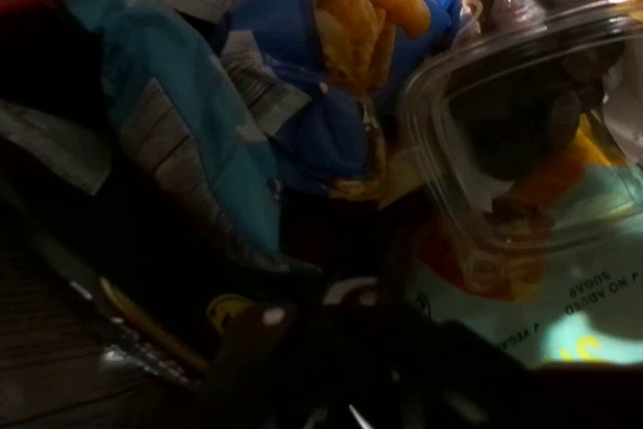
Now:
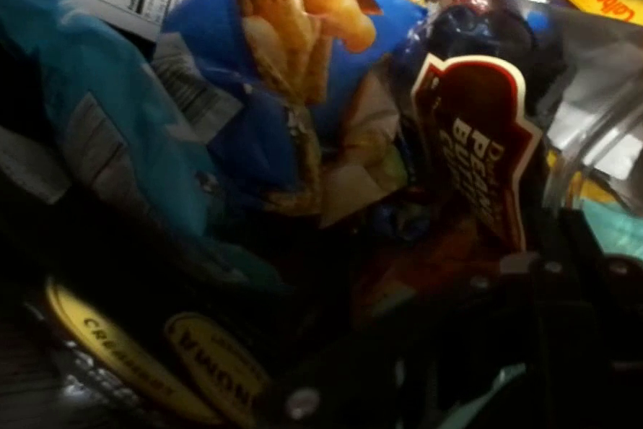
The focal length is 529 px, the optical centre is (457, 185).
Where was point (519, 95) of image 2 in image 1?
moved
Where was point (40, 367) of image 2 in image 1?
[81, 335]
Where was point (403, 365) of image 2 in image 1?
on the gripper
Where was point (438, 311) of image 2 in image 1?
on the gripper
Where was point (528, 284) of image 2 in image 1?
on the gripper
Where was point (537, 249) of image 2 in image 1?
on the gripper
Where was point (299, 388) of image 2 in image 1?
on the gripper
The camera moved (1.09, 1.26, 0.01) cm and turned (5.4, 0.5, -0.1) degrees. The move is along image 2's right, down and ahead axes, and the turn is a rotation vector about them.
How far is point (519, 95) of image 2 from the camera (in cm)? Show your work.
Same point in image 1: it moved, so can't triangulate
Depth ≈ 16.8 cm
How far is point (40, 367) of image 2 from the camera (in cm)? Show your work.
Same point in image 1: (81, 335)
Lens distortion: small
Without the rotation = (81, 335) rotated by (-5.4, -0.5, 0.1) degrees = (61, 391)
Shift in y = 391 − 367 = 24 px
Pixels from centre = 391 − 185 = 206 px
Depth = (focal length × move down − pixels from centre × move ahead) ÷ shift = (529 × 1.26 − 206 × 0.01) ÷ 24 = (666.54 − 2.06) ÷ 24 = 664.48 ÷ 24 = 27.7 cm
